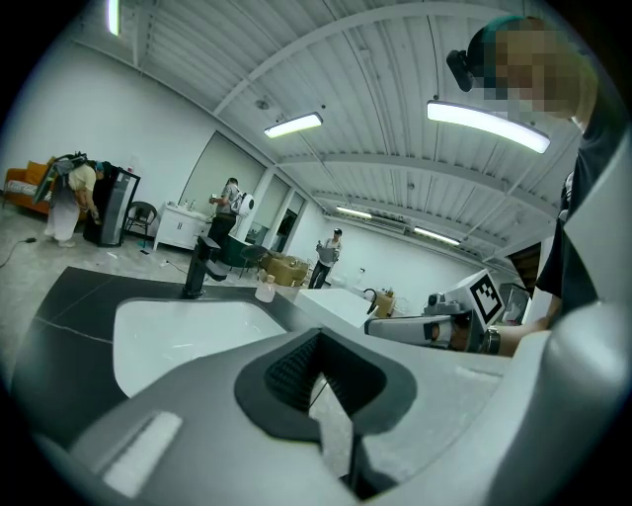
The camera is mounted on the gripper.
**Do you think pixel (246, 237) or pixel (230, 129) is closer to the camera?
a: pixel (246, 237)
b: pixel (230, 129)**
b

